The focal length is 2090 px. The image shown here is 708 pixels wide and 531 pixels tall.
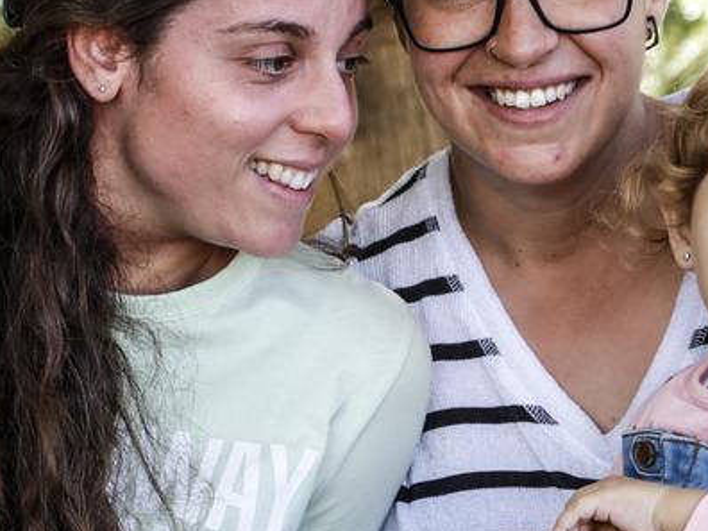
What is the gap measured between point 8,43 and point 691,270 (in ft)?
2.95

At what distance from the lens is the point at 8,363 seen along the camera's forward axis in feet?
7.92

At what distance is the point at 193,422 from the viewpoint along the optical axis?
2.50 meters

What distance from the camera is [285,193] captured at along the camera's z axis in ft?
8.19

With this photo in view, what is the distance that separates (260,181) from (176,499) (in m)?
0.39

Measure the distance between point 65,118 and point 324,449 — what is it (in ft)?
1.66

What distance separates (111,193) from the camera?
2.58m

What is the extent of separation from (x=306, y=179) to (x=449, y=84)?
29 centimetres

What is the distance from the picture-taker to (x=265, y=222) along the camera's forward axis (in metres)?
2.47

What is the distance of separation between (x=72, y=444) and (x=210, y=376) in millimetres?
209

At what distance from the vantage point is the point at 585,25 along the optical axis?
104 inches

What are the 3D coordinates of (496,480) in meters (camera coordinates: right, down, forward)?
(0.18, 0.27, 2.68)

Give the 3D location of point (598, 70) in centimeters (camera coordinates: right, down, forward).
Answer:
(31, -25, 269)

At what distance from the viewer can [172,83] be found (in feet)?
8.11

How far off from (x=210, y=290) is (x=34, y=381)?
0.87ft

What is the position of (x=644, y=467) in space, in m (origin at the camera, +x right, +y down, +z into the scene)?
(0.34, 0.24, 2.46)

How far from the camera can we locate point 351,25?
8.37 feet

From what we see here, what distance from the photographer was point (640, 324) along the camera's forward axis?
2718mm
